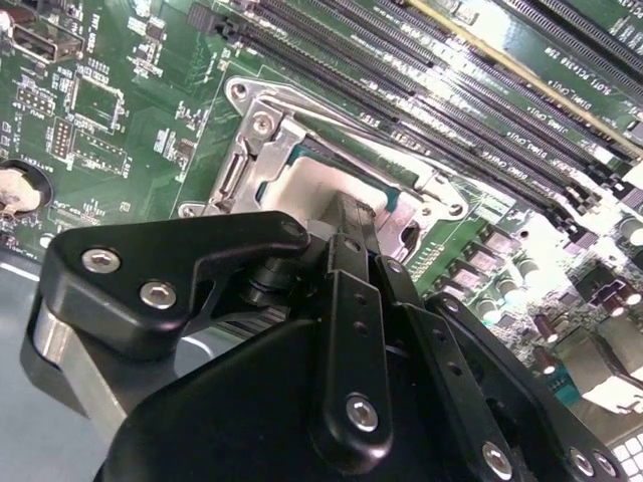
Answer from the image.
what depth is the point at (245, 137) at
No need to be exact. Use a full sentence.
The point at (245, 137) appears at a camera distance of 6 inches.
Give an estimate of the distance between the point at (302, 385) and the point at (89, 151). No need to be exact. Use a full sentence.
The point at (302, 385) and the point at (89, 151) sit about 5 inches from each other.
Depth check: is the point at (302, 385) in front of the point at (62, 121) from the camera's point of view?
yes
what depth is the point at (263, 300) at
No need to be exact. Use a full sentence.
The point at (263, 300) appears at a camera distance of 4 inches.
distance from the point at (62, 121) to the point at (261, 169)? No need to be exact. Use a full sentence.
Measured in 3D, the distance from the point at (62, 121) to the point at (261, 169) is 3 inches.
